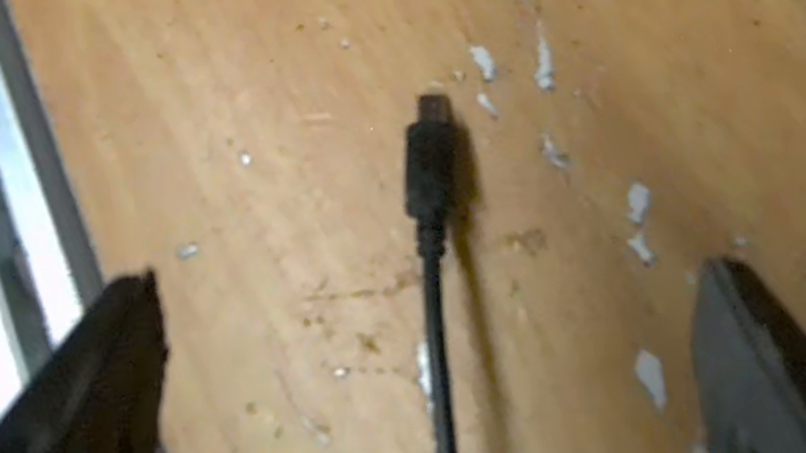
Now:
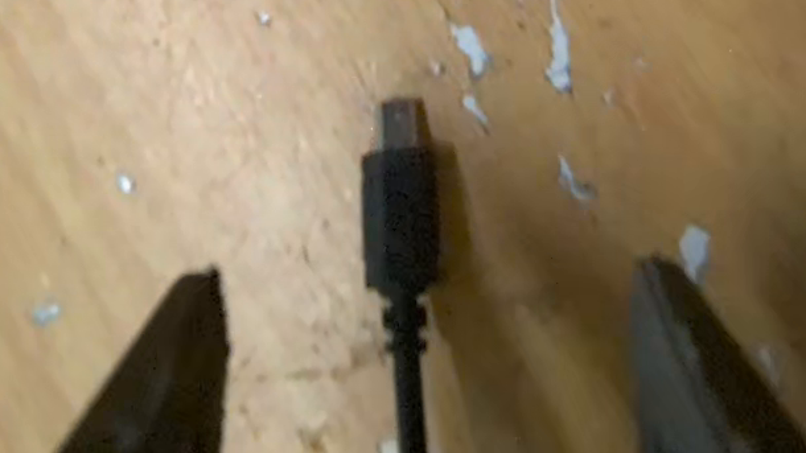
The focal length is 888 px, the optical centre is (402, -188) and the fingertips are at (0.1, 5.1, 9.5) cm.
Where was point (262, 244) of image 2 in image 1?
[338, 199]
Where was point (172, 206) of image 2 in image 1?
[276, 173]
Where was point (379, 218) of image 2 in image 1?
[415, 176]
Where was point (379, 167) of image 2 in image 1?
[414, 134]
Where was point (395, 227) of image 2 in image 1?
[424, 181]
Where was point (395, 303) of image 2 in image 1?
[425, 237]
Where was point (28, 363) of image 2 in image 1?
[174, 288]
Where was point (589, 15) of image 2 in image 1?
[565, 37]
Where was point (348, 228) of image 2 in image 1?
[397, 187]
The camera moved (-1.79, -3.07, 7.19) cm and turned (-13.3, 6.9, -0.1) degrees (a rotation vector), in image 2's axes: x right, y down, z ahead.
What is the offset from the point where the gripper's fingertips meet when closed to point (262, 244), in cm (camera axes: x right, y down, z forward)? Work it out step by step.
Same point in image 1: (338, 199)
Lens distortion: small
Without the rotation = (338, 199) rotated by (13.3, -6.9, 0.1) degrees = (236, -24)
Disparity in y = -24 - 244 = -268 px
Pixels from centre = -24 - (-188) = 164 px
Depth = (focal length * move down - pixels from centre * move ahead) / disparity = (888 * (-3.07) - 164 * 7.19) / (-268) = (-2726.16 - 1179.16) / (-268) = -3905.32 / (-268) = 14.6 cm
Right of the camera ~ -2.3 cm
Down from the camera ~ 6.7 cm
From the fingertips = (right, down, depth) - fingertips = (-2.3, 6.7, 14.6) - (0.1, 5.1, 9.5) = (-2.4, 1.6, 5.1) cm
Between the fingers? no
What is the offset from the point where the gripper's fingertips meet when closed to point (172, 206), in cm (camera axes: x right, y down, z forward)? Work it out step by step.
Same point in image 1: (276, 173)
Lens distortion: small
Without the rotation = (276, 173) rotated by (13.3, -6.9, 0.1) degrees = (175, -45)
Disparity in y = -45 - 206 = -251 px
Pixels from centre = -45 - (-188) = 143 px
Depth = (focal length * move down - pixels from centre * move ahead) / disparity = (888 * (-3.07) - 143 * 7.19) / (-251) = (-2726.16 - 1028.17) / (-251) = -3754.33 / (-251) = 15.0 cm
Right of the camera ~ -3.9 cm
Down from the camera ~ 6.2 cm
From the fingertips = (right, down, depth) - fingertips = (-3.9, 6.2, 15.0) - (0.1, 5.1, 9.5) = (-4.0, 1.1, 5.5) cm
Between the fingers? no
